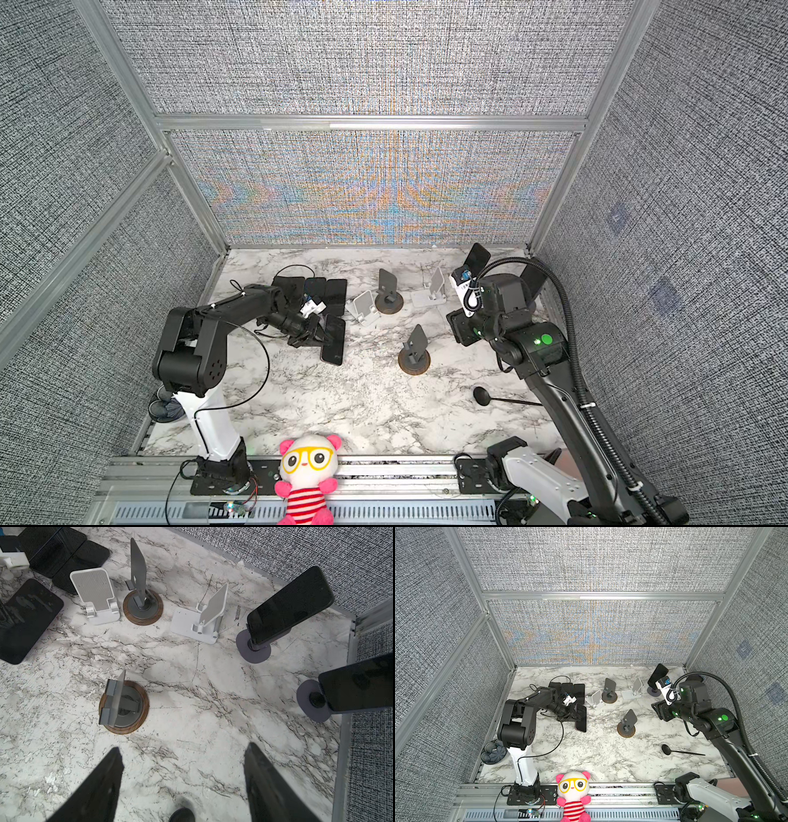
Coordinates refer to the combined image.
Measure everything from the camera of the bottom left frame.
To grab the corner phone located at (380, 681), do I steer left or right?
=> right
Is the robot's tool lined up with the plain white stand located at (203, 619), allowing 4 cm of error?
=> no
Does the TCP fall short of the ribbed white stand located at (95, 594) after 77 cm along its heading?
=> no
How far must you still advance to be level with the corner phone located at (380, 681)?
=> 166 mm
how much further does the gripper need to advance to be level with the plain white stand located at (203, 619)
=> 304 mm
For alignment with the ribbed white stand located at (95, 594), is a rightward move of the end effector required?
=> no
